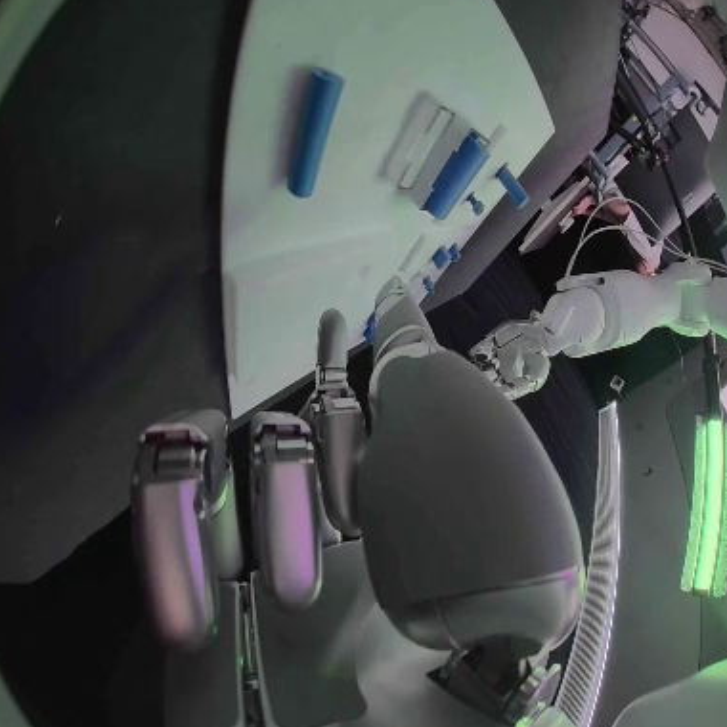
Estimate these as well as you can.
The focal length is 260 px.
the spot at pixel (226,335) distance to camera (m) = 0.178
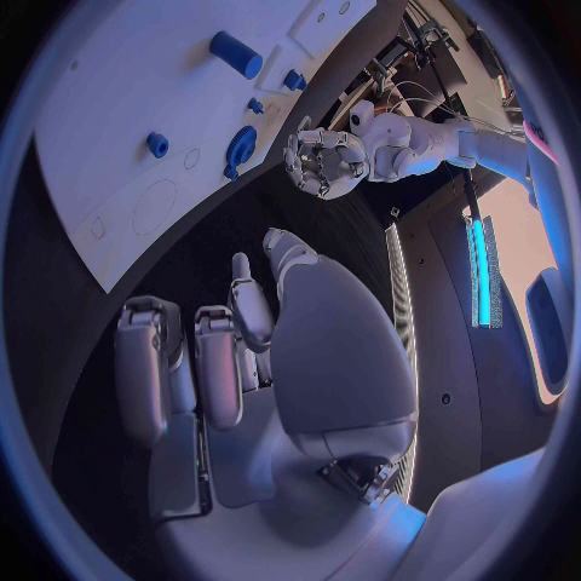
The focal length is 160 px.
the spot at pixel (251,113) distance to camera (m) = 0.177
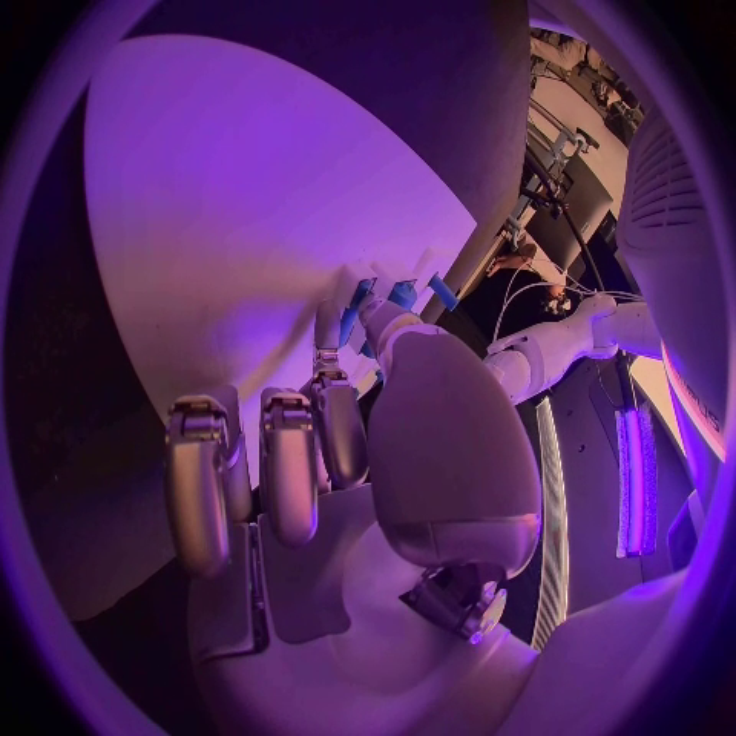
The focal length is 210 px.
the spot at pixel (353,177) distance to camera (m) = 0.076
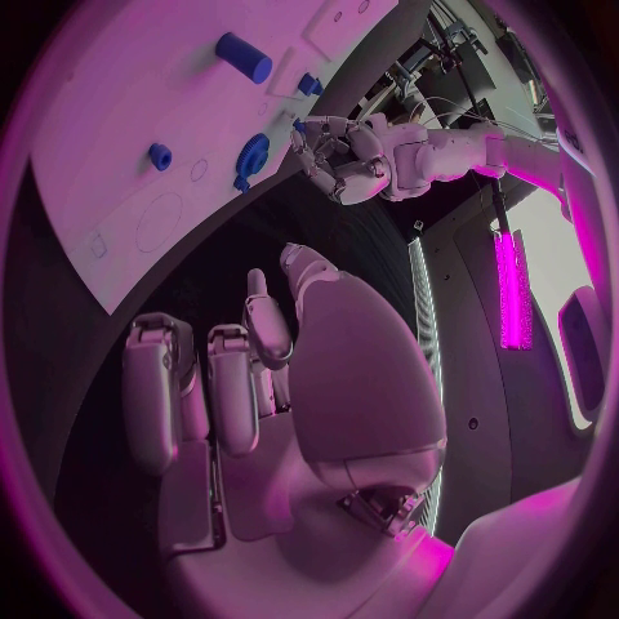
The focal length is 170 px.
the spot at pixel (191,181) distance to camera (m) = 0.143
